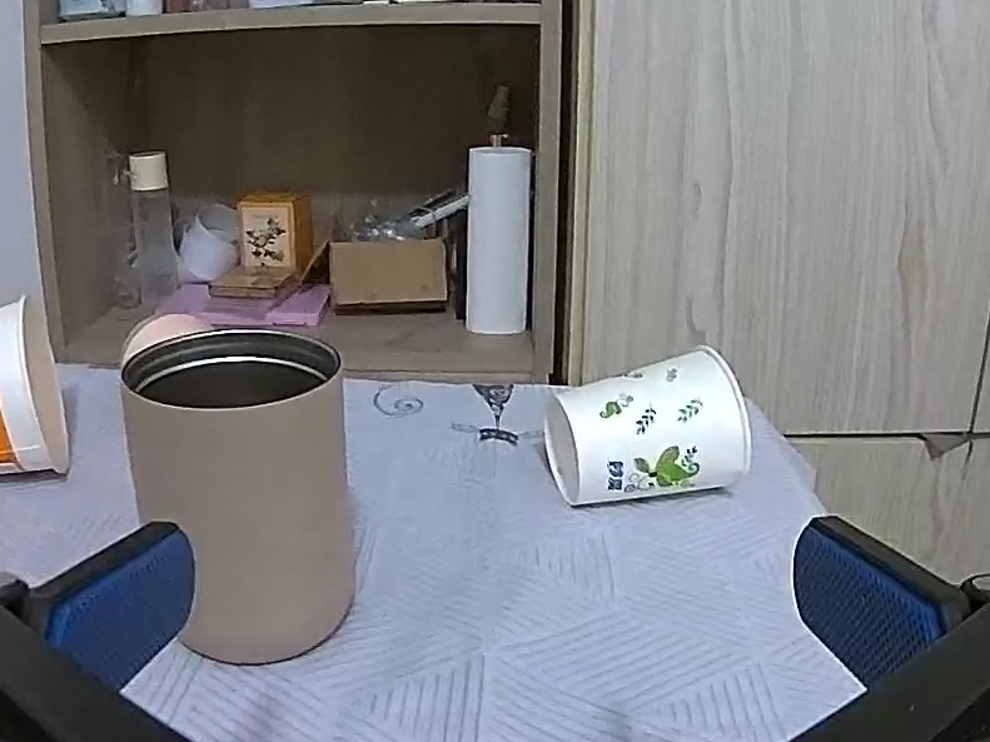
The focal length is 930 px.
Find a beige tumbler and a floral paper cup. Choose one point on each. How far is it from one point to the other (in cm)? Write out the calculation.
Beige tumbler: at (240, 491), depth ≈ 28.2 cm
Floral paper cup: at (651, 426), depth ≈ 40.9 cm
Gap across the image ≈ 14.9 cm
Depth gap = 40.9 - 28.2 = 12.7 cm
Total distance = √(gap across the image² + depth gap²) = √(14.9² + 12.7²) = 19.6 cm
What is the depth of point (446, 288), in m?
0.95
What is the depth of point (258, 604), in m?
0.30
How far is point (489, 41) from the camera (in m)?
1.03
